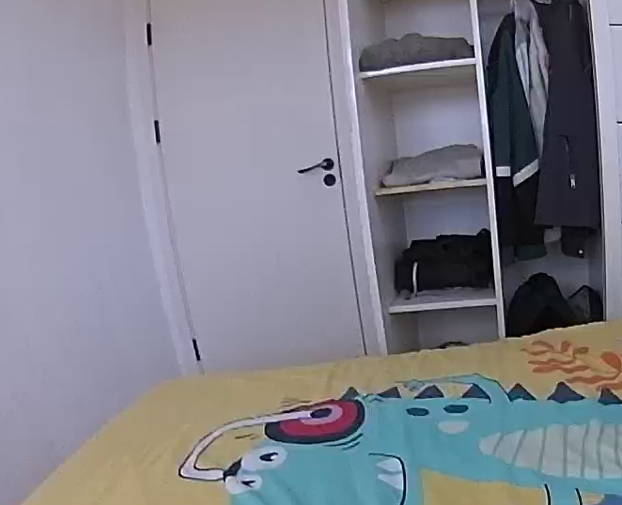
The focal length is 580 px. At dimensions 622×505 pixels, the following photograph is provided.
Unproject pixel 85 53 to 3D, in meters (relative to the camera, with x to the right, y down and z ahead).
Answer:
(-1.026, -0.907, 2.321)

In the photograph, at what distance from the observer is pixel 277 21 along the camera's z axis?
2.335 meters

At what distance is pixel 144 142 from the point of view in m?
2.615

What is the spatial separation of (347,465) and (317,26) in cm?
190.6

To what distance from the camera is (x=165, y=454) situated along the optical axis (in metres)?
1.055

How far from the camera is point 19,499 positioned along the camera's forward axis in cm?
168.5

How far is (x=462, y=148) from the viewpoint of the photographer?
1.907 metres

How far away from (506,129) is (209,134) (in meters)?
1.338

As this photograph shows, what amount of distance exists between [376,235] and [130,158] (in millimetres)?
1388

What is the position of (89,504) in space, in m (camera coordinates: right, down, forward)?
(-0.422, 0.409, 0.920)

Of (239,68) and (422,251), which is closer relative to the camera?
(422,251)

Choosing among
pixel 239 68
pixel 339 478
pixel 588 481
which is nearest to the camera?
pixel 588 481

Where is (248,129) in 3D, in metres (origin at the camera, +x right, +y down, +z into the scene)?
(-0.284, -0.533, 2.454)

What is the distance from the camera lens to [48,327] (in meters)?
2.019

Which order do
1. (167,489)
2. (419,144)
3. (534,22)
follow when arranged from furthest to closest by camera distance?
(419,144) > (534,22) > (167,489)

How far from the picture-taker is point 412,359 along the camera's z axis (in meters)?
1.312

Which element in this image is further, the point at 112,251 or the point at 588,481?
the point at 112,251

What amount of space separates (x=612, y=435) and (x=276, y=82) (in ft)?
6.559

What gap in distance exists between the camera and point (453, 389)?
106.6 centimetres

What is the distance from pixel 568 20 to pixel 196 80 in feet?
5.117

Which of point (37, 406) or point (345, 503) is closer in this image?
point (345, 503)

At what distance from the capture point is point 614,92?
1461 millimetres

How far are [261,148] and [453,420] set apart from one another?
5.725ft
